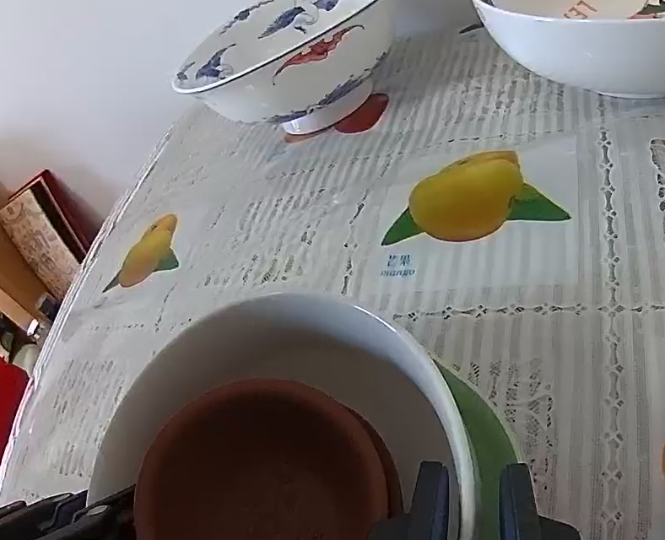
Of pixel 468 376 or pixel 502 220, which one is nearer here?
pixel 468 376

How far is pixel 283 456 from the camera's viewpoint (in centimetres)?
13.8

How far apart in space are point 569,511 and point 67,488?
281 millimetres

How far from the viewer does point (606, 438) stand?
0.491 feet

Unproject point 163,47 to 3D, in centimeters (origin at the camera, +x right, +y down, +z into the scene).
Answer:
(-19.7, -24.2, 51.5)

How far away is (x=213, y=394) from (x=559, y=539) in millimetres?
101

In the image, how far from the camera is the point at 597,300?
0.184 m

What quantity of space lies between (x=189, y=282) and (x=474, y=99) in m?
0.213

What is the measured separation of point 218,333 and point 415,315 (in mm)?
95

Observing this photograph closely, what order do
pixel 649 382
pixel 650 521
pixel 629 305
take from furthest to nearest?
pixel 629 305 > pixel 649 382 > pixel 650 521

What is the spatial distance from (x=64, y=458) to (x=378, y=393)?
25.4 cm

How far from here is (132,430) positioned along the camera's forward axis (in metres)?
0.156

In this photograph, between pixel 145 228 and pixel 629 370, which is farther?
pixel 145 228

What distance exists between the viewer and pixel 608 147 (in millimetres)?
225

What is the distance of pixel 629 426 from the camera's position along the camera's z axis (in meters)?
0.148

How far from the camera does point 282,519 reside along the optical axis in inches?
5.07

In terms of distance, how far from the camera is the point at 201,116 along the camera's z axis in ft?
1.670

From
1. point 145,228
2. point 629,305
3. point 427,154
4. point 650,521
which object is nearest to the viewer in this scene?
point 650,521

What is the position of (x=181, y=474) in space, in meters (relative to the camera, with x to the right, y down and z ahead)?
(-0.045, 0.055, 0.136)

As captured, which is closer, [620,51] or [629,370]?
[629,370]

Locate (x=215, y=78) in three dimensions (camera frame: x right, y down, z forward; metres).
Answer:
(-0.101, -0.153, 0.396)

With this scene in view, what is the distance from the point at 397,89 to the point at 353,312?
0.891 ft

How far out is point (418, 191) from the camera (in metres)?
0.264
